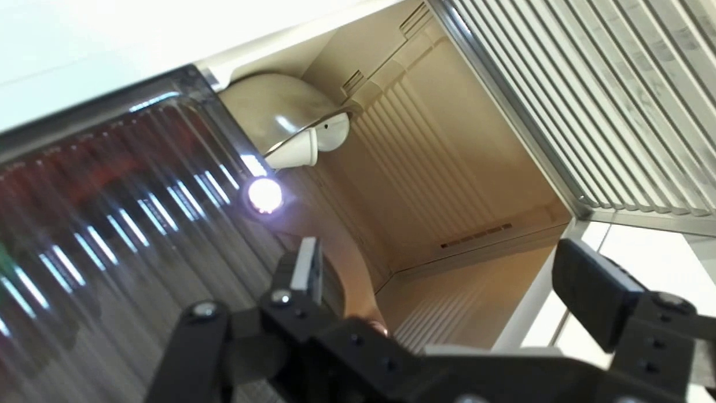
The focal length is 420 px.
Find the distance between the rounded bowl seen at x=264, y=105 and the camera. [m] Approximately 0.333 m.
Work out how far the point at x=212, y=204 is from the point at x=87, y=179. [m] Approximately 0.045 m.
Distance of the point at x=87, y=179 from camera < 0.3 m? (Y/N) Y.
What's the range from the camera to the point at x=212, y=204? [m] Approximately 0.174 m.
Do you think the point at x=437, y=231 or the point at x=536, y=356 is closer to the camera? The point at x=536, y=356.
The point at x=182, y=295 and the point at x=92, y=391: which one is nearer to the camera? The point at x=92, y=391.
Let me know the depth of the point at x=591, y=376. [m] Approximately 0.088 m.
